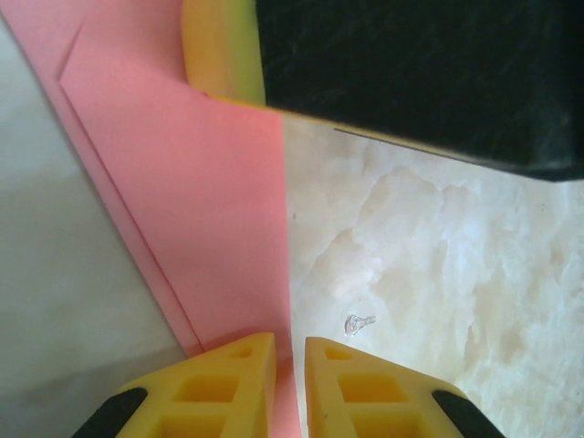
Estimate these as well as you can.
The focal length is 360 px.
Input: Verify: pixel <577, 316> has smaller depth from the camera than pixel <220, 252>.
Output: No.
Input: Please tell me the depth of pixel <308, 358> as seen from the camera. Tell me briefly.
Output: Maybe 3.2 in.
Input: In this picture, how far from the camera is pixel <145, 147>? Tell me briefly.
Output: It's 2.9 in away.
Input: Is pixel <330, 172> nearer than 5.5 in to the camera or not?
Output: Yes.
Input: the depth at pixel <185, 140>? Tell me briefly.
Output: About 3.0 in.
